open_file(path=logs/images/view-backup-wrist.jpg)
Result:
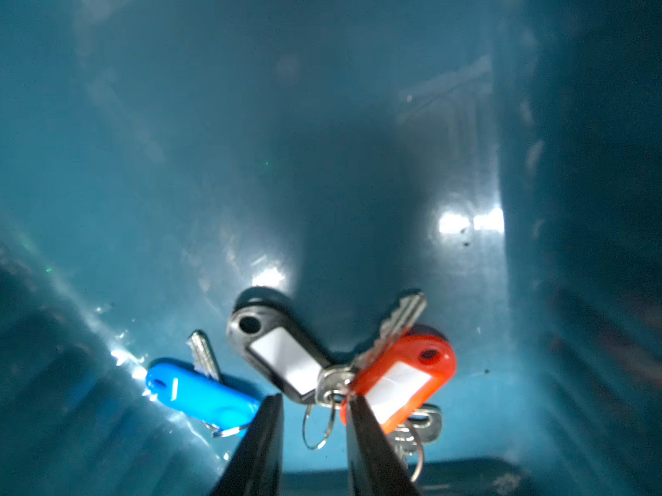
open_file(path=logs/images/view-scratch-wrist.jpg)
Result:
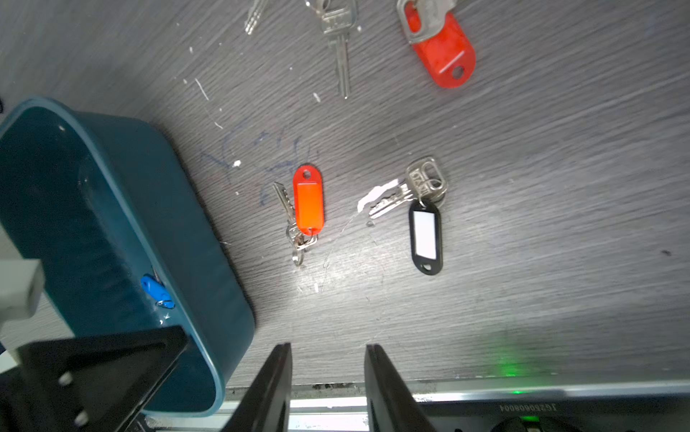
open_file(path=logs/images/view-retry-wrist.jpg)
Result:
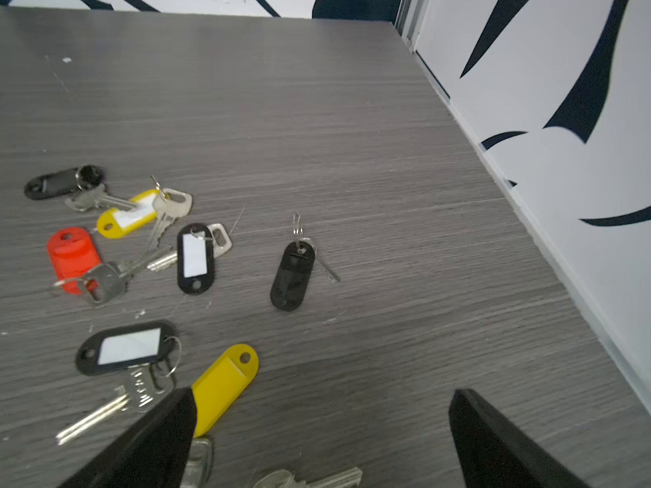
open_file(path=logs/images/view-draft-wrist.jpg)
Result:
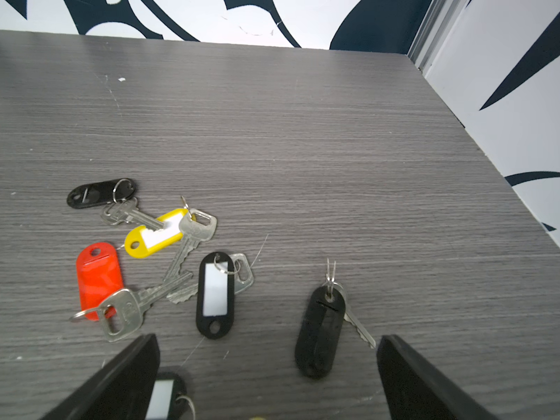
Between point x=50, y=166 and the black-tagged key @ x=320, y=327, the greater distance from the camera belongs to point x=50, y=166.
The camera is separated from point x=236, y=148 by 9.1 inches.
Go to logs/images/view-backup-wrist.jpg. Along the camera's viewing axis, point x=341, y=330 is 3.4 inches out.
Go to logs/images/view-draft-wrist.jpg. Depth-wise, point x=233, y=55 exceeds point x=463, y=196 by 5.1 inches.
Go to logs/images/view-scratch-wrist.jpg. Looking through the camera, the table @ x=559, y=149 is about 5.0 inches away.
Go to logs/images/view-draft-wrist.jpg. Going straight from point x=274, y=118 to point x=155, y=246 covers 7.0 inches.
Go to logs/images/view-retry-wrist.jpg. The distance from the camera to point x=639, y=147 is 8.2 inches.
